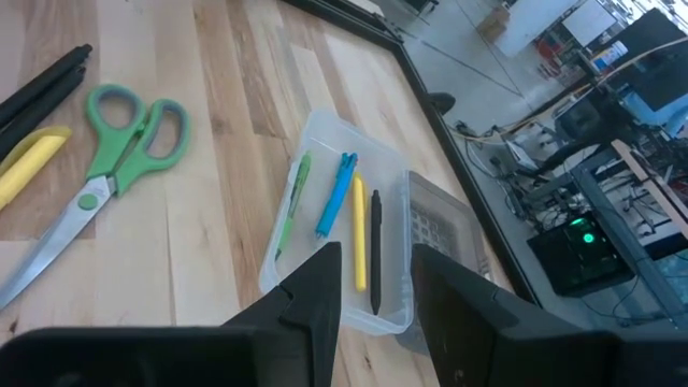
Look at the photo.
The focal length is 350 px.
**How far away does point (303, 156) sit from the point where this was shot?**
Approx. 36.2cm

**Given 90cm, is point (180, 37) nearer the camera than that? Reply YES or NO.**
YES

**Which has the larger depth value, point (648, 198) or point (376, 305)?**
Point (648, 198)

**point (509, 112) or point (486, 263) nearer to camera**
Point (486, 263)

